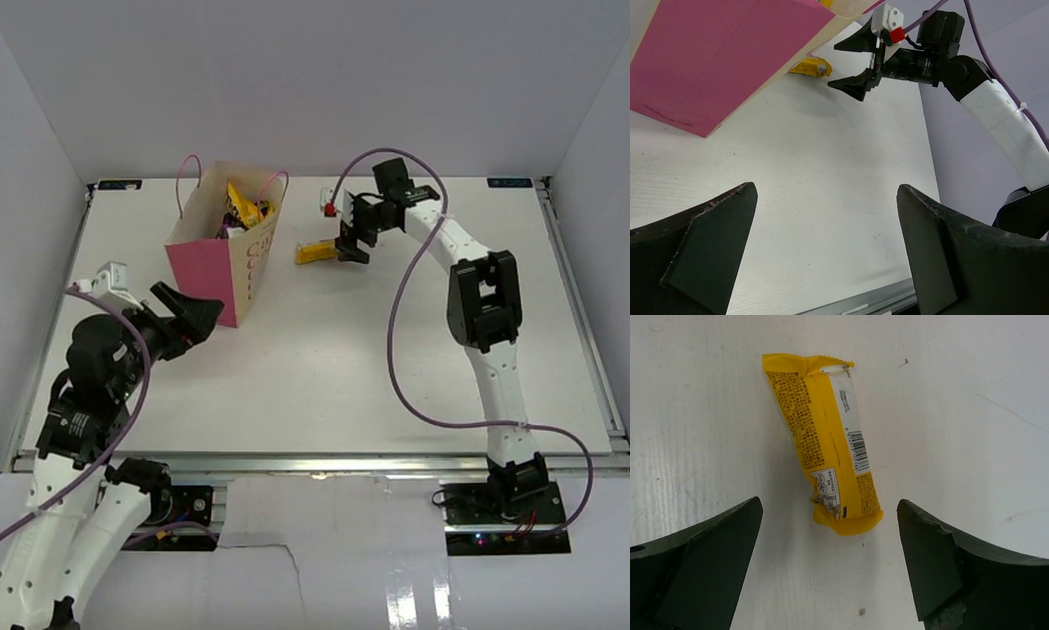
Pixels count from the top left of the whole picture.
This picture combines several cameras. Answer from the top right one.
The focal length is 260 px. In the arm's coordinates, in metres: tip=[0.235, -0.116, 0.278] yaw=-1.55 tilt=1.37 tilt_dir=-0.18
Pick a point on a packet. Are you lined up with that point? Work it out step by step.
Packet: pixel (810, 67)
Where the gripper would land if it went straight down: (686, 231)
Gap right in the picture ≈ 0.147 m
Gap up in the picture ≈ 0.335 m
Picture right, in the arm's axes = (cos(yaw), sin(yaw)) = (cos(-1.55), sin(-1.55)) = (0.021, -1.000)
Picture up, in the arm's axes = (-sin(yaw), cos(yaw)) = (1.000, 0.021)
Move = gap right × picture right + gap up × picture up = 0.147 × (0.021, -1.000) + 0.335 × (1.000, 0.021) = (0.338, -0.140) m
Goal = tip + move = (0.235, -0.116) + (0.338, -0.140) = (0.573, -0.256) m
Length of the move = √(0.338² + (-0.140)²) = 0.366 m
Lined up (within 0.02 m)? 0.366 ≥ 0.02, so no
